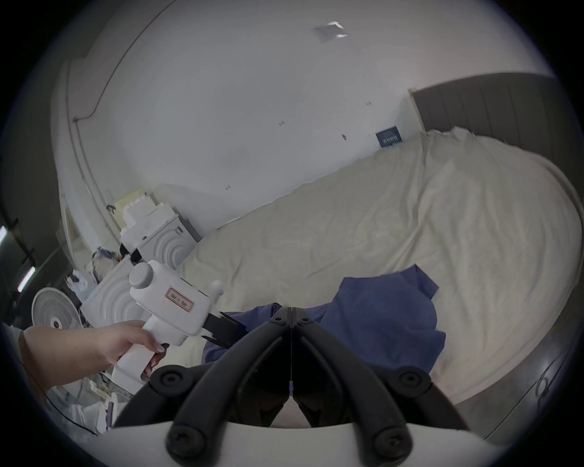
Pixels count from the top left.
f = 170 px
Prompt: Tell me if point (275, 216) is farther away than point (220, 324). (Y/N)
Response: Y

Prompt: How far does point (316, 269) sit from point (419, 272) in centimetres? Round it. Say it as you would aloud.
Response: twenty-two centimetres

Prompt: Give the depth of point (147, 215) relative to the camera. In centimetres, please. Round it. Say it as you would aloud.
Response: one hundred fourteen centimetres

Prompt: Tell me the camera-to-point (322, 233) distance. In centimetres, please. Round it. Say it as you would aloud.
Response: forty-nine centimetres

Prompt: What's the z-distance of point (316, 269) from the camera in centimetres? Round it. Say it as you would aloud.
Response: thirty-nine centimetres

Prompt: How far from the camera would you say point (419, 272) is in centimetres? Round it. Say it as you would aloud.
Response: twenty-one centimetres

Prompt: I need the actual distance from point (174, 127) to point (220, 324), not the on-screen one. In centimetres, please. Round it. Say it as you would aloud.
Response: one hundred sixty-six centimetres

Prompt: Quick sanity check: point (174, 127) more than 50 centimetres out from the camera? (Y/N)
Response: Y

